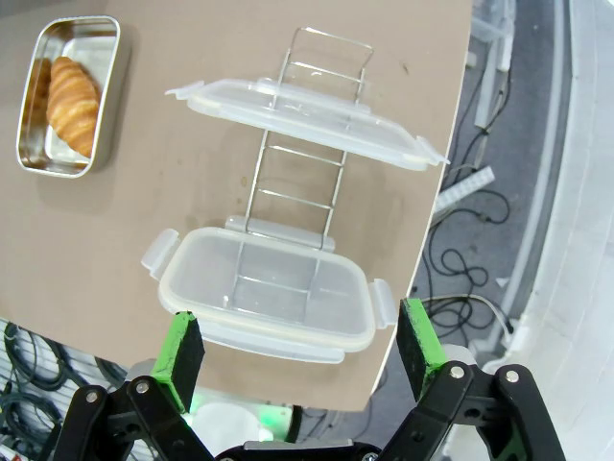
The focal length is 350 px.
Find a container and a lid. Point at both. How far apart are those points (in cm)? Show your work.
Container: pixel (92, 40), depth ~ 33.1 cm
Lid: pixel (244, 282), depth ~ 30.3 cm
Offset across the image ~ 35.9 cm
Depth offset = 33.1 - 30.3 = 2.8 cm
Distance = sqrt(offset across the image**2 + depth offset**2) = sqrt(35.9**2 + 2.8**2) = 36.0 cm
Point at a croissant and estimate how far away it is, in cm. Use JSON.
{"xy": [73, 106], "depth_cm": 31.0}
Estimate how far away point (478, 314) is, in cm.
145.0
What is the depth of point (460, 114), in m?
1.256
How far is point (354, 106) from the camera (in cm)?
36.3
